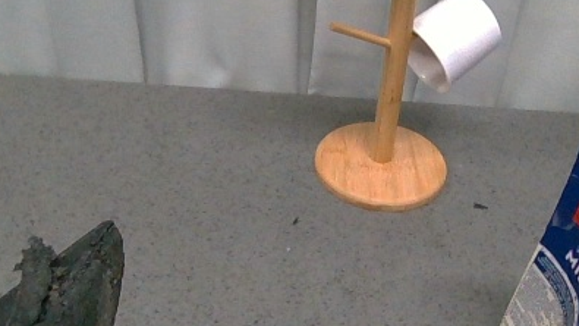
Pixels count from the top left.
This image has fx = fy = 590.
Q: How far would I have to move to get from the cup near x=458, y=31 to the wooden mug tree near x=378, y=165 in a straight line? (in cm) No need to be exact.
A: 15
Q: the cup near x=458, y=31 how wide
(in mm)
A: 65
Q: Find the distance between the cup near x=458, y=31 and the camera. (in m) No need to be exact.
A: 0.50
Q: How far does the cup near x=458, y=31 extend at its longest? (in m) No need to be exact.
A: 0.09
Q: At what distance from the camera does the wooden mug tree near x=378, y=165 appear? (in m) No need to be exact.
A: 0.58
